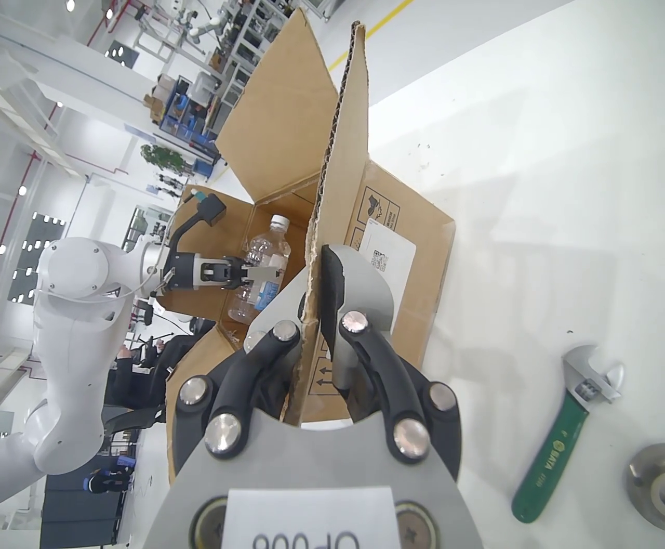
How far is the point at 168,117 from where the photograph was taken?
4412mm

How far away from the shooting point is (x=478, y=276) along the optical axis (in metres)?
0.268

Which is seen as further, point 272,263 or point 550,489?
point 272,263

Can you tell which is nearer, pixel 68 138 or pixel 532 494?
pixel 532 494

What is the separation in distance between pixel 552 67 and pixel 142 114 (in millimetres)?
6109

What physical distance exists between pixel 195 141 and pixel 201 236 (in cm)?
550.9

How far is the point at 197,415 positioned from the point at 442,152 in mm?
407

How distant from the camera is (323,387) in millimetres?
188

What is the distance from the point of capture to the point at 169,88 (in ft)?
13.892

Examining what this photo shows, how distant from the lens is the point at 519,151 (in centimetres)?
26.4

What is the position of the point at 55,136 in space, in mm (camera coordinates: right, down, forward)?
(-5396, -2679, 4596)

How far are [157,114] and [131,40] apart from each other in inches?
73.77

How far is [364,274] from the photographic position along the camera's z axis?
0.332 feet

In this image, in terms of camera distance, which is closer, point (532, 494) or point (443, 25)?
point (532, 494)

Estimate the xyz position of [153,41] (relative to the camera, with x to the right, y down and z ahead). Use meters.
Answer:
(-3.234, -4.360, 4.386)

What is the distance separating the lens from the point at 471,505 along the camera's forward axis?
213 mm

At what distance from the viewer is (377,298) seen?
9.6 cm

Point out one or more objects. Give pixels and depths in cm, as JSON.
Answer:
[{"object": "green-handled adjustable wrench", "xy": [562, 431], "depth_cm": 17.5}]
